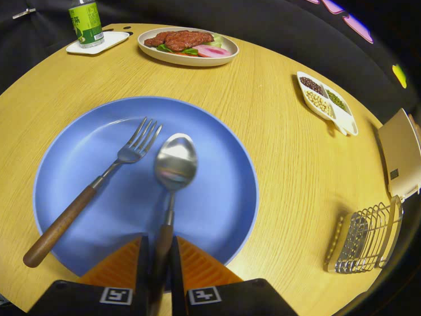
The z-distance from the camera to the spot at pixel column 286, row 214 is 18.5 centimetres.
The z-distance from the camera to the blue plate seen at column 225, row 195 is 17.3 centimetres.
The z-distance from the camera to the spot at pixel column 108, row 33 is 33.3 centimetres.
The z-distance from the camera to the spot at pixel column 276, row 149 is 22.8 centimetres.
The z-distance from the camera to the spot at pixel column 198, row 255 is 10.7 centimetres.
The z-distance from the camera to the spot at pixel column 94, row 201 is 14.1 centimetres.
